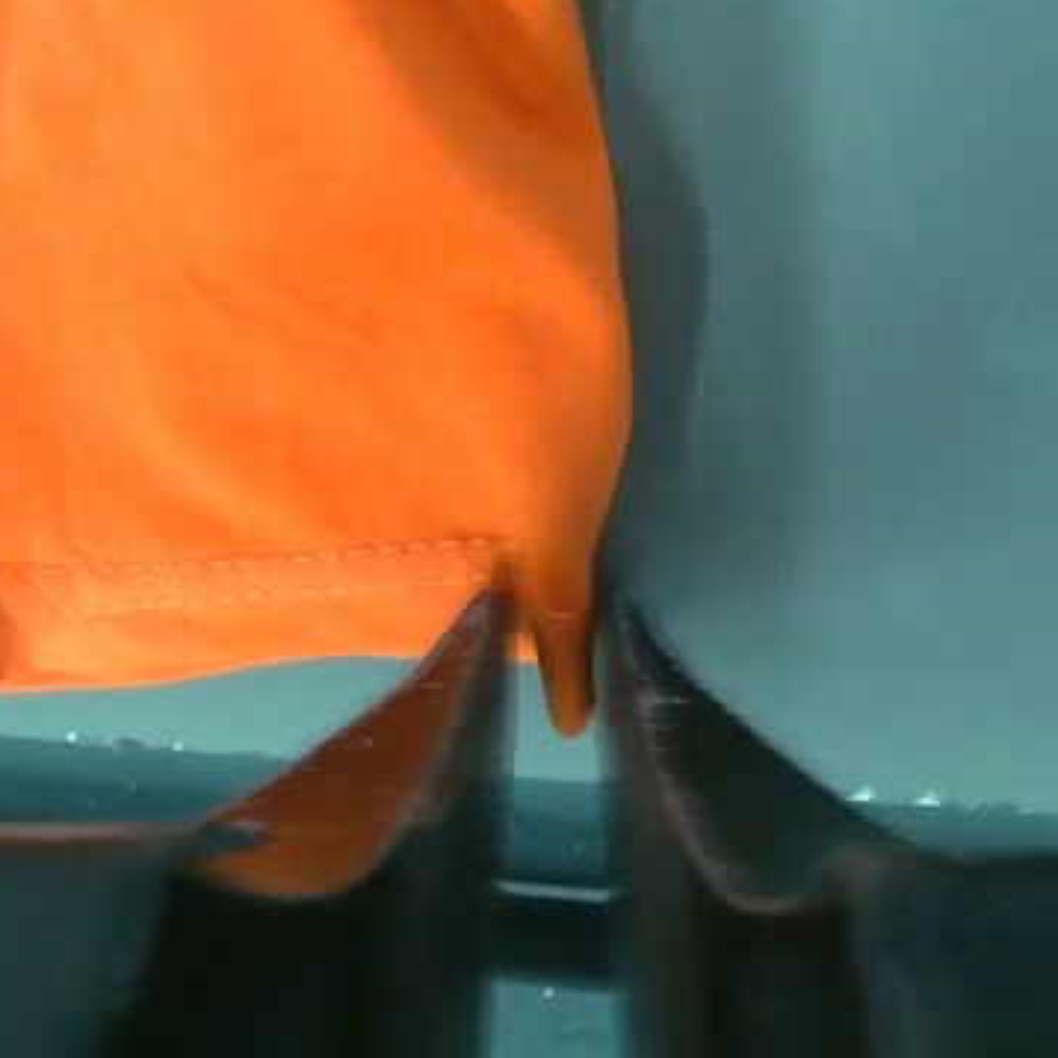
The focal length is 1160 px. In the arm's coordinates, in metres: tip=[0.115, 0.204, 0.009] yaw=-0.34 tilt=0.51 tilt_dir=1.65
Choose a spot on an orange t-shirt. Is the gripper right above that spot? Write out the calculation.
Orange t-shirt: pixel (134, 317)
Where the gripper would land: (556, 610)
Gap right in the picture ≈ -0.048 m
Gap up in the picture ≈ 0.038 m
Picture right, in the arm's axes = (cos(yaw), sin(yaw)) = (cos(-0.34), sin(-0.34)) = (0.943, -0.333)
Picture up, in the arm's axes = (-sin(yaw), cos(yaw)) = (0.333, 0.943)
Move = gap right × picture right + gap up × picture up = -0.048 × (0.943, -0.333) + 0.038 × (0.333, 0.943) = (-0.033, 0.052) m
Target = tip + move = (0.115, 0.204) + (-0.033, 0.052) = (0.082, 0.256) m
Distance to move = √((-0.033)² + 0.052²) = 0.062 m
Lined up (within 0.02 m)? 0.062 ≥ 0.02, so no
